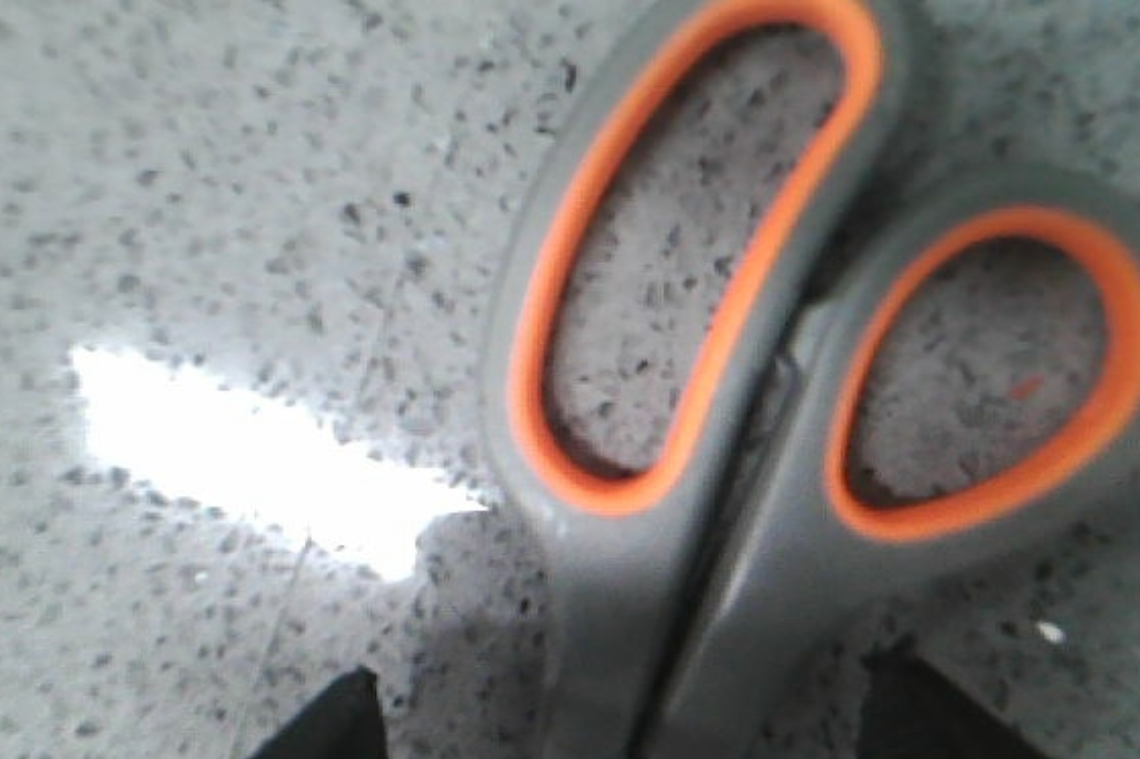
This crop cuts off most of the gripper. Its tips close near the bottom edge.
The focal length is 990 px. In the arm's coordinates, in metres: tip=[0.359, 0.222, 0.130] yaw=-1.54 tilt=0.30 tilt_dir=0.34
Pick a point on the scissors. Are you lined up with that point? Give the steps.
Scissors: at (682, 509)
Where the gripper would land: (638, 718)
Error right in the picture: about 0.007 m
Error up in the picture: about 0.027 m
Picture right, in the arm's axes = (cos(yaw), sin(yaw)) = (cos(-1.54), sin(-1.54)) = (0.031, -1.000)
Picture up, in the arm's axes = (-sin(yaw), cos(yaw)) = (1.000, 0.031)
Move = error right * picture right + error up * picture up = 0.007 * (0.031, -1.000) + 0.027 * (1.000, 0.031) = (0.027, -0.006) m
Goal = tip + move = (0.359, 0.222) + (0.027, -0.006) = (0.386, 0.216) m
Length of the move = sqrt(0.027^2 + (-0.006)^2) = 0.028 m
Lined up (within 0.02 m)? 0.028 >= 0.02, so no
